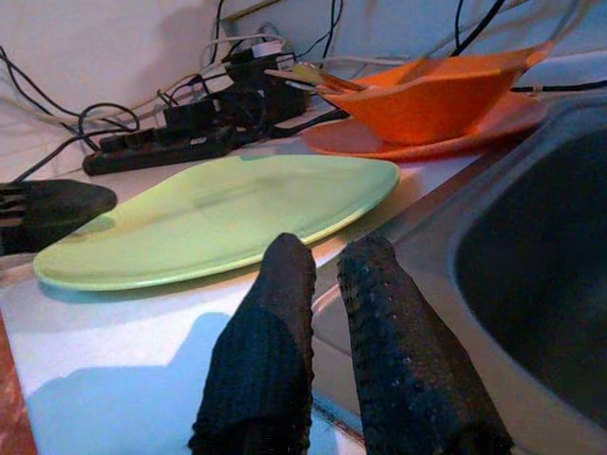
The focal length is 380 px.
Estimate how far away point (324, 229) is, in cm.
19.3
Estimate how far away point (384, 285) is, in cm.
7.6
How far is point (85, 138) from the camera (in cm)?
65.0
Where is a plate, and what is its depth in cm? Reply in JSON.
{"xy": [218, 212], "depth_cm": 28.2}
